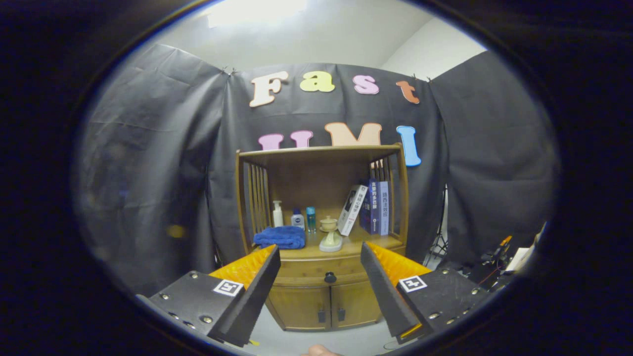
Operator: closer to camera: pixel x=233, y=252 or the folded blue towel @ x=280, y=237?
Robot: the folded blue towel @ x=280, y=237
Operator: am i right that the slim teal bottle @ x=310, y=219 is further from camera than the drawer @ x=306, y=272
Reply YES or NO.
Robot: YES
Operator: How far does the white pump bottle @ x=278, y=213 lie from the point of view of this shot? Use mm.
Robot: 736 millimeters
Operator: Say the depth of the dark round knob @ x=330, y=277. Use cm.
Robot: 42.6 centimeters
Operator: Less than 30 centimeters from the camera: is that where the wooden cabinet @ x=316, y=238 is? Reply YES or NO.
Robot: NO
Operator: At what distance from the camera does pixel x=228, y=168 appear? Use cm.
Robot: 82.5 centimeters
